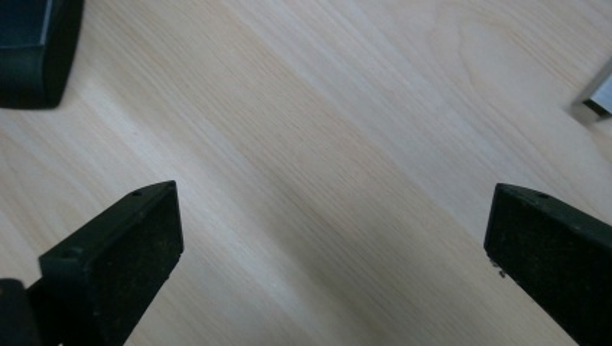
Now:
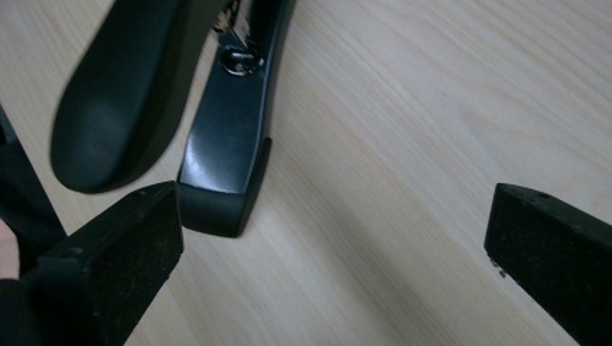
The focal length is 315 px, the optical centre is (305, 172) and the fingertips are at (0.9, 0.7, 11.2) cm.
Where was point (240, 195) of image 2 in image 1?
[35, 48]
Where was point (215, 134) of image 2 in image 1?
out of view
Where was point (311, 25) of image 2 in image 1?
out of view
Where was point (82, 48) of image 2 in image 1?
out of view
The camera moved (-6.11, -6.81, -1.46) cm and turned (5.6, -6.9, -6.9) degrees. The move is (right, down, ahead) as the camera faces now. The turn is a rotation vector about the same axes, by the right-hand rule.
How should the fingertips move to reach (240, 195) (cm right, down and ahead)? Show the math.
Same point in image 1: (35, 48)
Lens distortion: small
Without the rotation = (35, 48) rotated by (-5.6, 6.9, 6.9) degrees = (115, 66)
Parallax in y = 66 − 195 = -129 px
Pixels from centre = 66 − 172 = -106 px
Depth = (focal length × move down − pixels from centre × move ahead) / parallax = (315 × (-6.81) − (-106) × (-1.46)) / (-129) = (-2145.15 − 154.76) / (-129) = -2299.91 / (-129) = 17.8 cm
Right of the camera = (x − centre x) × depth / focal length = (240 − 305) × 17.8 / 315 = -3.7 cm
Down from the camera = (y − centre y) × depth / focal length = (195 − 172) × 17.8 / 315 = 1.3 cm
From the fingertips = (right, down, depth) − fingertips = (-3.7, 1.3, 17.8) − (0.9, 0.7, 11.2) = (-4.6, 0.6, 6.6) cm
Between the fingers? no
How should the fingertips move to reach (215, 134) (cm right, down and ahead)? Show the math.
Same point in image 1: out of view, so can't triangulate
Depth ≈ 18.7 cm
Right of the camera = (x − centre x) × depth / focal length = (215 − 305) × 18.7 / 315 = -5.3 cm
Down from the camera = (y − centre y) × depth / focal length = (134 − 172) × 18.7 / 315 = -2.3 cm
From the fingertips = (right, down, depth) − fingertips = (-5.3, -2.3, 18.7) − (0.9, 0.7, 11.2) = (-6.2, -3.0, 7.5) cm
Between the fingers? no
